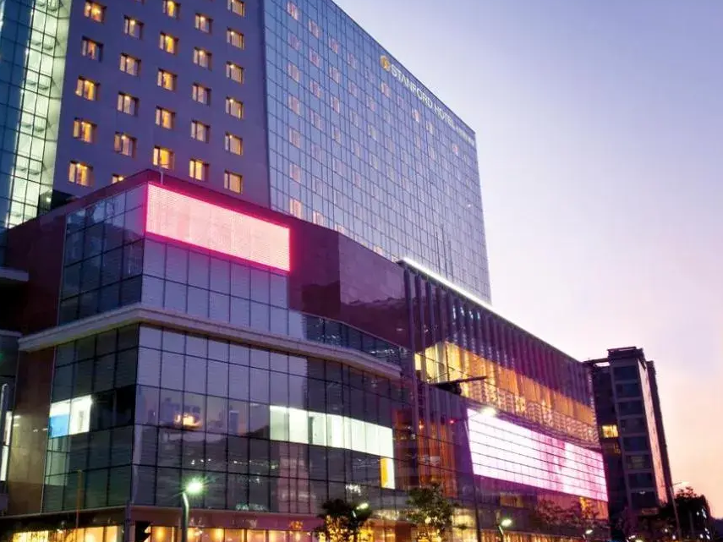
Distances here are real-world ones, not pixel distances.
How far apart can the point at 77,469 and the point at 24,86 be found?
33621 millimetres

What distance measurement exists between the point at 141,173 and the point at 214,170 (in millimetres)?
27740

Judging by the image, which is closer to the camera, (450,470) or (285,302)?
(285,302)

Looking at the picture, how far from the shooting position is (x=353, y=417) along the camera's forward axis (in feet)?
194

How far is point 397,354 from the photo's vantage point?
222 ft

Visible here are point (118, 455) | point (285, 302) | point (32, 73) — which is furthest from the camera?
point (32, 73)

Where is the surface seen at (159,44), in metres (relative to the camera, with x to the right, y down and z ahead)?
(-17.86, -20.06, 76.48)

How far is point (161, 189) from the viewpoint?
50.3 m

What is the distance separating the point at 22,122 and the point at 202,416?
3126 cm

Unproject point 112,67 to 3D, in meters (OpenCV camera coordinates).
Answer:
(-20.75, -17.02, 71.98)

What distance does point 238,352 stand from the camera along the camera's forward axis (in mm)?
52121

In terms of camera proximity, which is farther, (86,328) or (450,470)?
(450,470)

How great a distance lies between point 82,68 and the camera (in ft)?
228

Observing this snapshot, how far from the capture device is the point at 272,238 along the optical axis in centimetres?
5650

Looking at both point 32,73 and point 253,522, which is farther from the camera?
point 32,73

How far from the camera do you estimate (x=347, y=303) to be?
203 feet

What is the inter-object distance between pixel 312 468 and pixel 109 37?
40783 millimetres

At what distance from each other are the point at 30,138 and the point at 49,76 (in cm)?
590

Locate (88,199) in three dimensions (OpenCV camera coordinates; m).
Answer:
(-17.12, -4.49, 54.29)

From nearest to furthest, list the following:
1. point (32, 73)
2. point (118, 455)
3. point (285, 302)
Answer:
point (118, 455)
point (285, 302)
point (32, 73)

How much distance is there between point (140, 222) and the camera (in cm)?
4945

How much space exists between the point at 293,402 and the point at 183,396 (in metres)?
8.26

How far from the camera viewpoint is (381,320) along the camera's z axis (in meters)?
66.6
